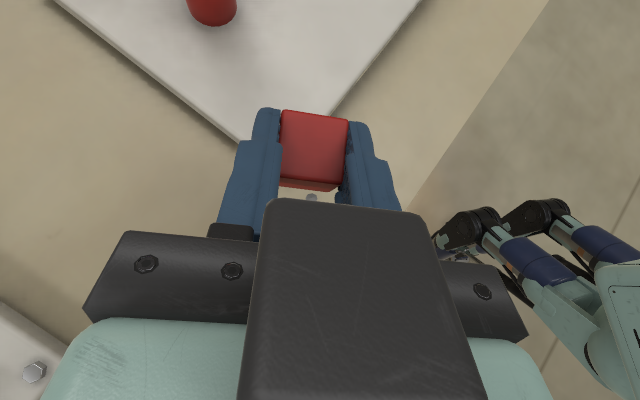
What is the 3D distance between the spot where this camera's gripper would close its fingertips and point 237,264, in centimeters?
9.8

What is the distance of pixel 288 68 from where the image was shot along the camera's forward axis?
0.238 meters

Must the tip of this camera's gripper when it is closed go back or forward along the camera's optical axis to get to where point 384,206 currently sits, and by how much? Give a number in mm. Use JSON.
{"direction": "back", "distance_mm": 49}

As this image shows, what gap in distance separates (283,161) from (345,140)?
0.031 m

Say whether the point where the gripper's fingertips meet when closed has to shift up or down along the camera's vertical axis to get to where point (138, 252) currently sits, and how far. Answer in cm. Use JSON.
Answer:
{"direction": "down", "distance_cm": 4.2}

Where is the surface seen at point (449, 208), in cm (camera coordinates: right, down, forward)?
(50.7, 3.3, 120.6)

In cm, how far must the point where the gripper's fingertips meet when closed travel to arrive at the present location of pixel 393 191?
5.9

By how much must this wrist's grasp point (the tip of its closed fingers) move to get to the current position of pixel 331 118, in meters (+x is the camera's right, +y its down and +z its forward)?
(0.010, -0.007, -0.013)

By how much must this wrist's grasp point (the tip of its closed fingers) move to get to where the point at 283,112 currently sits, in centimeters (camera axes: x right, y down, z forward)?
(-1.2, -0.9, -1.6)

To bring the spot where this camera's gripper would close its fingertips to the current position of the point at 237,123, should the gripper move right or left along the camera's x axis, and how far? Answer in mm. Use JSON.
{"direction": "left", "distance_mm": 56}

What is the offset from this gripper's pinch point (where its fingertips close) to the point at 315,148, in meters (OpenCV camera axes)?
(0.003, 0.007, -0.015)

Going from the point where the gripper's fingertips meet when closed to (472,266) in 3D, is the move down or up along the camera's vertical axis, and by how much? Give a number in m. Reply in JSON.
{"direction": "down", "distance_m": 0.048}

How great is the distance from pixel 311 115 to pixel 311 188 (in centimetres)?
3.8

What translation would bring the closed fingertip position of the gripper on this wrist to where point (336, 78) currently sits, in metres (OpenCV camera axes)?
(0.018, -0.066, 0.089)

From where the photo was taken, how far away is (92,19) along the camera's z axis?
216 mm

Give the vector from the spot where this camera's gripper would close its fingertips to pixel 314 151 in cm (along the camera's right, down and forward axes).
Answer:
(0.2, 0.9, -1.5)

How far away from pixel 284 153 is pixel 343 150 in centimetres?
2.7

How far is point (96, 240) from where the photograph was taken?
219 mm

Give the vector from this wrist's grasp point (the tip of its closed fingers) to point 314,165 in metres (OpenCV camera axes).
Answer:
(0.002, 0.015, -0.016)

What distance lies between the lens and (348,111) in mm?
262
